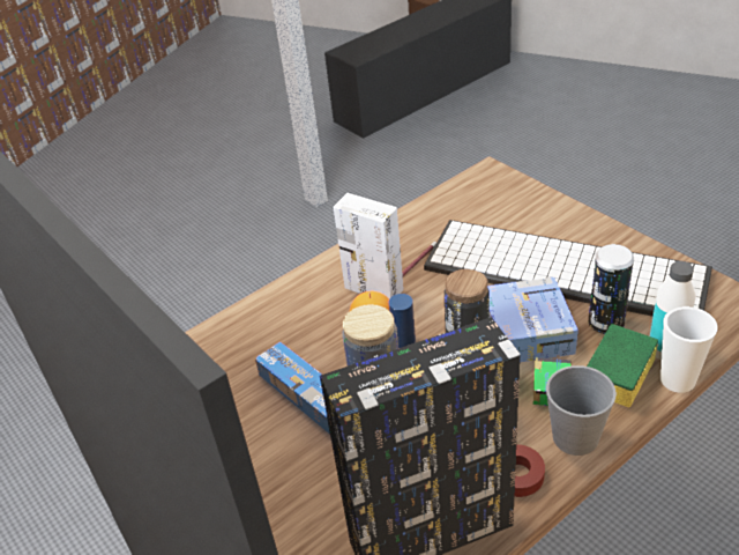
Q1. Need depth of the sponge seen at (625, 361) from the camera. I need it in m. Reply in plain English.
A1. 1.15 metres.

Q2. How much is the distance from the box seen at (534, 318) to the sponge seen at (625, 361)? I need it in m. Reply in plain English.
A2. approx 0.14 metres

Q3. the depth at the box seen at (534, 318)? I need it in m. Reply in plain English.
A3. 1.21 metres or so.

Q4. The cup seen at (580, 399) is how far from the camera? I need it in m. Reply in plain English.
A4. That's 1.11 metres.

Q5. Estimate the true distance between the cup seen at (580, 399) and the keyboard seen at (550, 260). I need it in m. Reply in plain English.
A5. Best guess: 0.32 metres.

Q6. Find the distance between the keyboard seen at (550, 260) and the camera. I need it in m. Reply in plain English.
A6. Maybe 1.36 metres.

